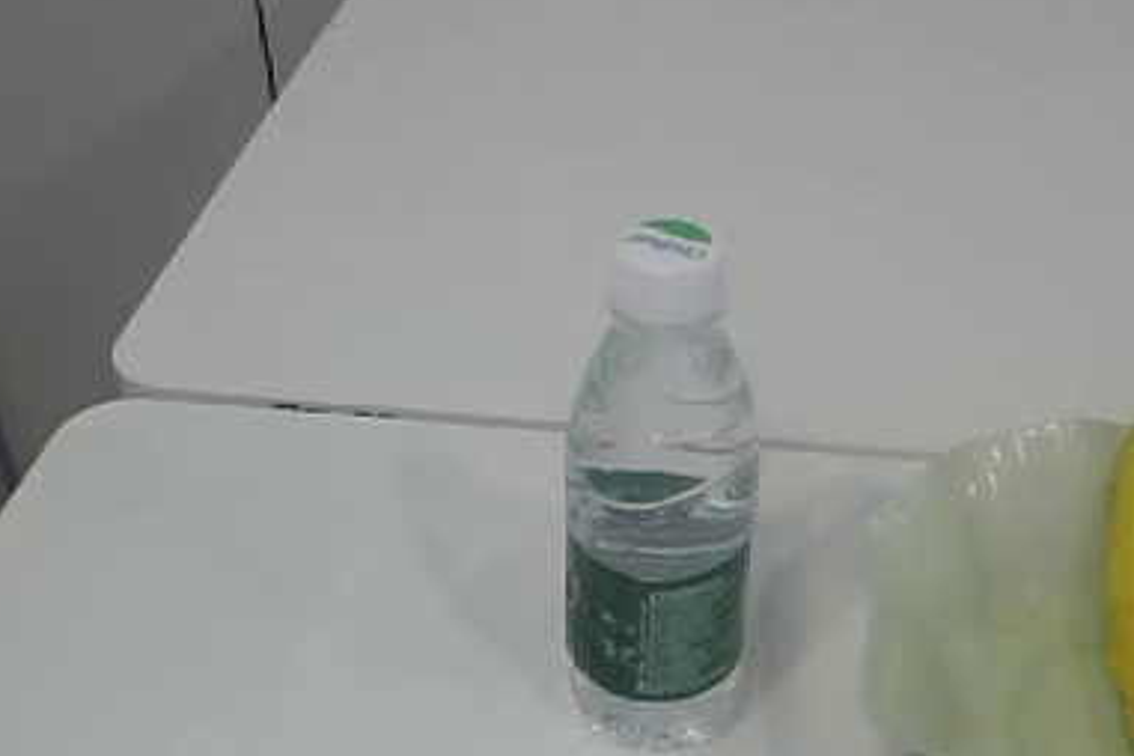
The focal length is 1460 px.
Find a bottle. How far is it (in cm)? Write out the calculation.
Pixel: (662, 534)
Edges: (566, 477), (756, 486)
Apparent size = √((756 − 566)² + (486 − 477)²) = 190 px
Physical size ≈ 5.5 cm
Distance from the camera = focal length × physical size / apparent size = 1460 × 5.5 / 190 = 42.3 cm
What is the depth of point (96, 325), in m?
1.34
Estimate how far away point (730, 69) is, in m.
0.90
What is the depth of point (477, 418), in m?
0.61
